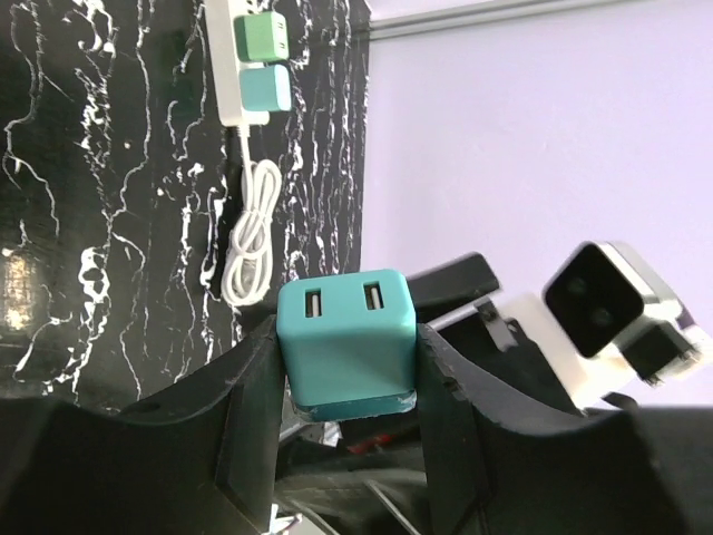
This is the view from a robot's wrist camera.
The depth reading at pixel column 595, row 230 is 75.8 centimetres.
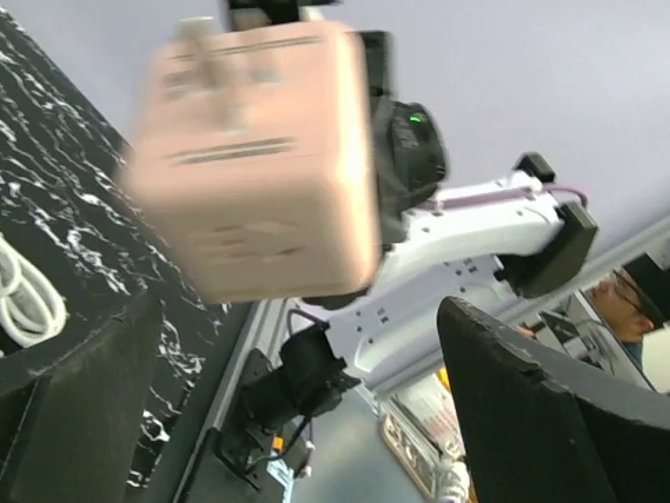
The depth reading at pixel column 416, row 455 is 97.5 centimetres.
